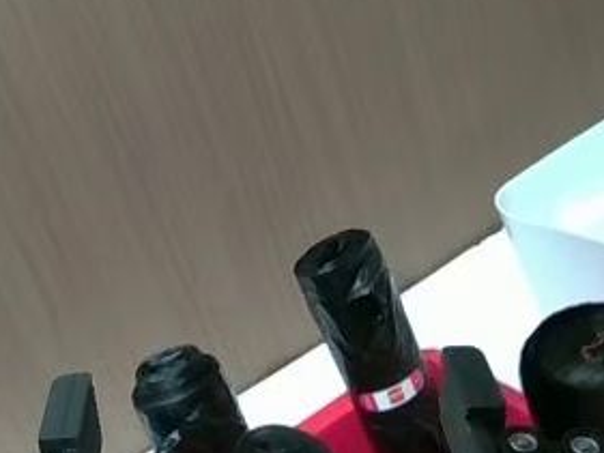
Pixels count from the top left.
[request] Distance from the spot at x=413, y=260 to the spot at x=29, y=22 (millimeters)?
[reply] 353
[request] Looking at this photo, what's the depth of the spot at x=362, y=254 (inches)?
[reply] 16.4
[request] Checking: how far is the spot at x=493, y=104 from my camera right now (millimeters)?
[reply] 694
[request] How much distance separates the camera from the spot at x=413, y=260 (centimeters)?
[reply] 69.0
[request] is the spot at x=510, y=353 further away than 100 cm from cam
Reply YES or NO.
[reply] NO.
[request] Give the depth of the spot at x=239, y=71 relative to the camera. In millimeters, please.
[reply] 573
